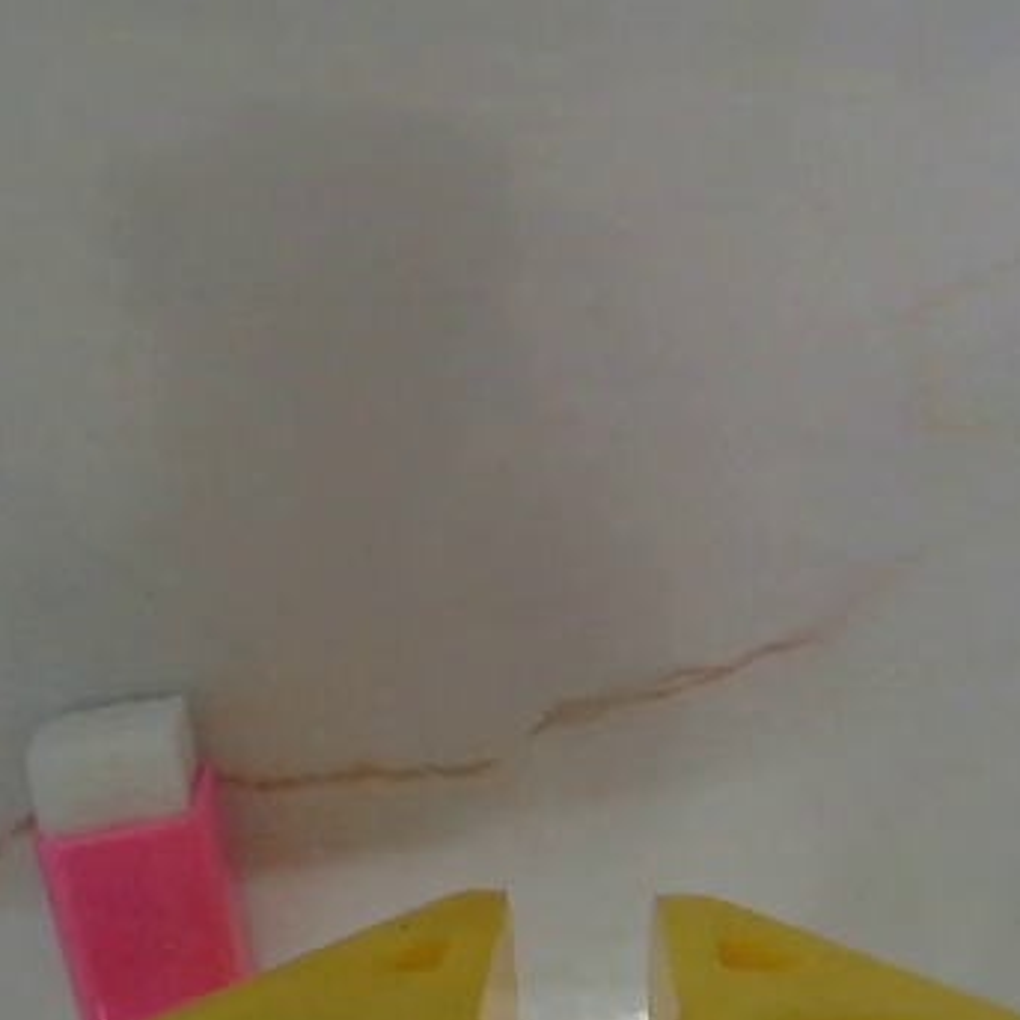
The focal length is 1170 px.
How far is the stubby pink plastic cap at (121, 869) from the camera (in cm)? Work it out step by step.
Real span: about 1.3 cm
Edge pixels: (47, 883), (225, 851)
Span in the image = sqrt((225 - 47)^2 + (883 - 851)^2) = 181 px
Distance = focal length * real span / span in the image = 1170 * 1.3 / 181 = 8.4 cm
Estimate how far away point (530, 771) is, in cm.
10.4
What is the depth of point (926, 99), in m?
0.098
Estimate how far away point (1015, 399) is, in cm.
10.6
